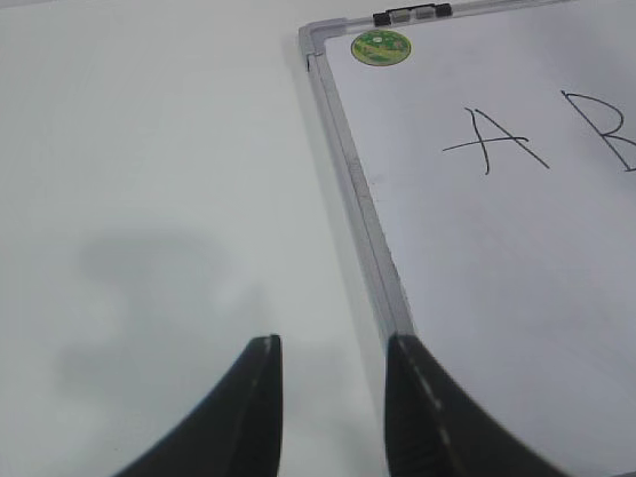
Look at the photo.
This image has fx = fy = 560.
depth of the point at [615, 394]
About 30.9 cm.
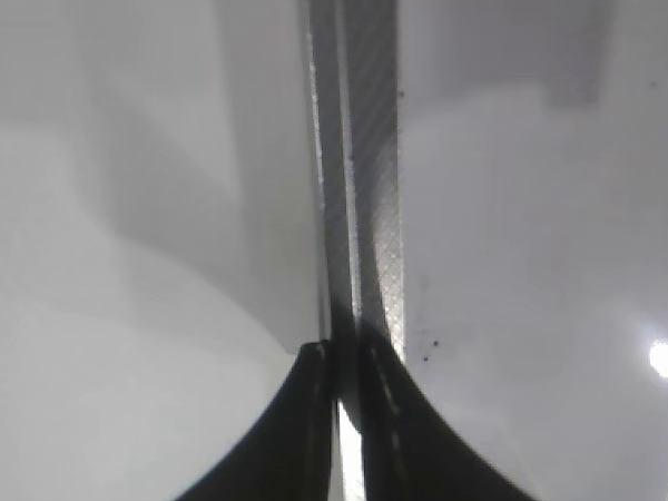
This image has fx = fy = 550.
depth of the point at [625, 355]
About 12.6 cm.
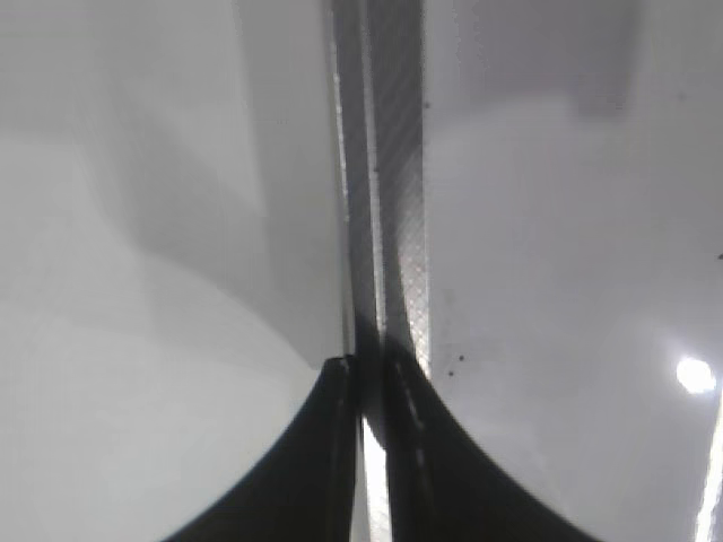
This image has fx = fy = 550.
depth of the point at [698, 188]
About 11.0 cm.
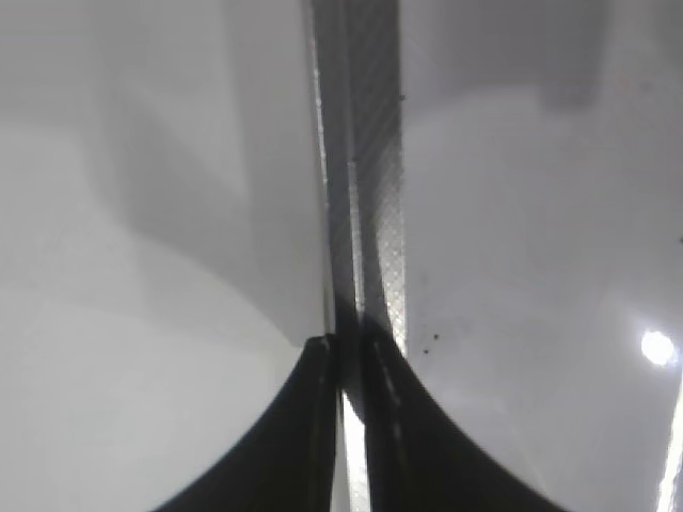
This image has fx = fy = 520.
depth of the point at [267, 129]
About 9.9 cm.
